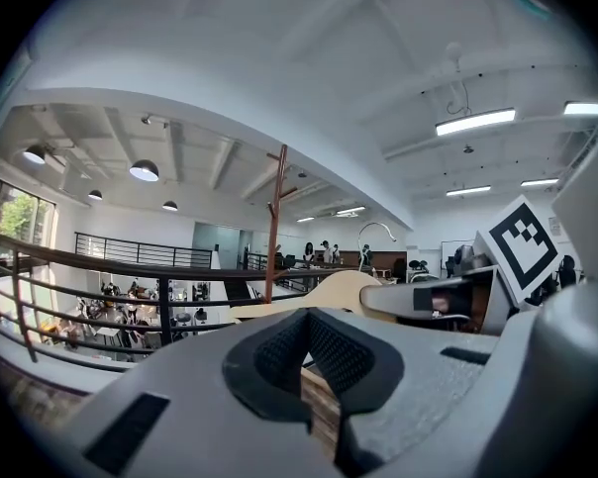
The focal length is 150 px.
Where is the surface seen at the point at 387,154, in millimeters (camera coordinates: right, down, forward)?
(2330, -2234, 3274)

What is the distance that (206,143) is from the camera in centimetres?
359.4

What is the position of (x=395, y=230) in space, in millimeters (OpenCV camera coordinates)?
(4188, -378, 5794)

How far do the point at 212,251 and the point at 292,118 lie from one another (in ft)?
21.787

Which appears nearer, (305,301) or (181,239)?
(305,301)

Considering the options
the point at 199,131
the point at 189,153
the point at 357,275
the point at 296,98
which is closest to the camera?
the point at 357,275

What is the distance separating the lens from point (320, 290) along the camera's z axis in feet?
0.622

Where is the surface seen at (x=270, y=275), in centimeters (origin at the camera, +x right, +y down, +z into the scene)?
(-13.0, 16.9, 67.5)

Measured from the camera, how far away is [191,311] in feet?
19.316

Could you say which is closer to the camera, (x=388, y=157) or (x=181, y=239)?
(x=388, y=157)

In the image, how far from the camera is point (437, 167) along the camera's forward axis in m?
3.192

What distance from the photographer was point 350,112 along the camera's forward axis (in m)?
2.364

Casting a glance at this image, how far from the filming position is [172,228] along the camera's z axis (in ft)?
18.119

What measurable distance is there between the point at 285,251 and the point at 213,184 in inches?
196.39

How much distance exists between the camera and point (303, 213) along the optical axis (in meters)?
7.962

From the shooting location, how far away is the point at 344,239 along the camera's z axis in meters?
6.900

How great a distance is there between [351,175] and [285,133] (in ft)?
4.268

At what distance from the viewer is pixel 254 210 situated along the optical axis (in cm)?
784.6

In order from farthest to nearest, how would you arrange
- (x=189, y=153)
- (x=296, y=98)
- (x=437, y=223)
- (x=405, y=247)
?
1. (x=405, y=247)
2. (x=437, y=223)
3. (x=189, y=153)
4. (x=296, y=98)

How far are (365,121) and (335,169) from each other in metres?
1.841

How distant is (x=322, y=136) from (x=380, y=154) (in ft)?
7.876

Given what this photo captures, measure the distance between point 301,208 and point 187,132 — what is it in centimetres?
595.8

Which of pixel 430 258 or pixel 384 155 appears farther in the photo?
pixel 430 258
